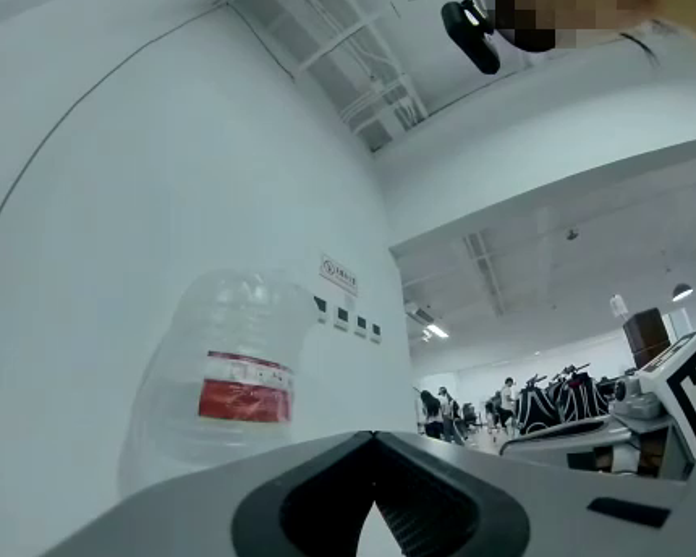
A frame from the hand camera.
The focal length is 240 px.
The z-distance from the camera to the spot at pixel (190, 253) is 60.6 cm.
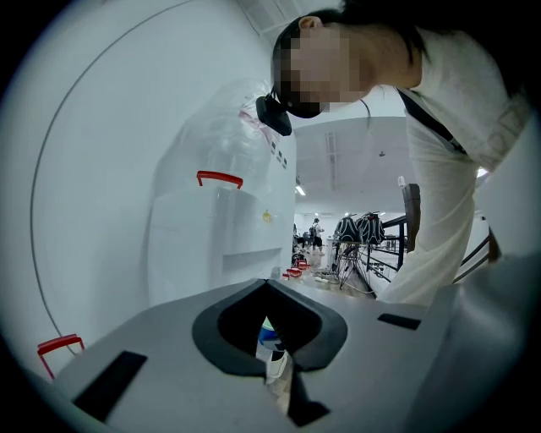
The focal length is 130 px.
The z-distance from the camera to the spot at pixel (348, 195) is 510.8 cm.
